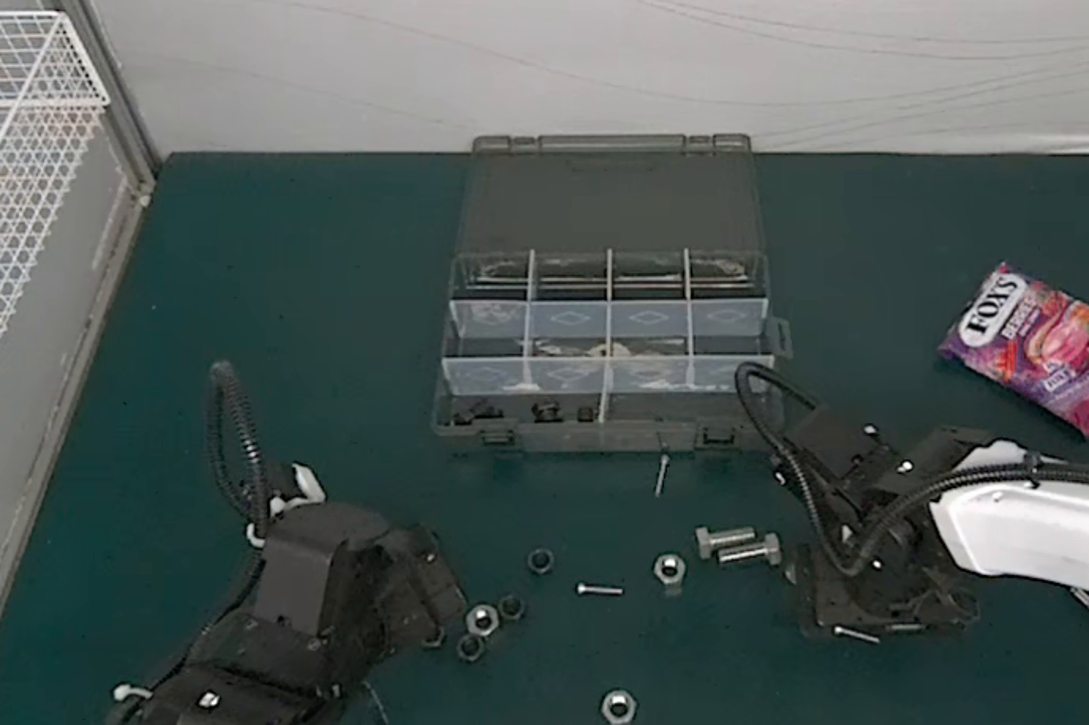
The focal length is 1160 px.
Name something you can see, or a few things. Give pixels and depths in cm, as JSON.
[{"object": "grey plastic organizer box", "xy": [602, 293], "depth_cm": 107.2}]
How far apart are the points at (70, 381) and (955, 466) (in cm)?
86.9
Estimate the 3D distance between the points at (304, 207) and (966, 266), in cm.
69.1
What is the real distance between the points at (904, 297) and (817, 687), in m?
0.372
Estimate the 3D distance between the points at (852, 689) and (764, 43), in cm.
61.7
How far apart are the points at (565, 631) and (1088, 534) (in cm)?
46.9
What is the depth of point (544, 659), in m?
0.901
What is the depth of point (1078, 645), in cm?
90.2
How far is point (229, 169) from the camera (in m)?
1.216
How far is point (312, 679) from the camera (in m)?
0.618
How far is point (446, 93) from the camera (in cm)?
120.4
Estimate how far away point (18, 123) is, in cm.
70.8
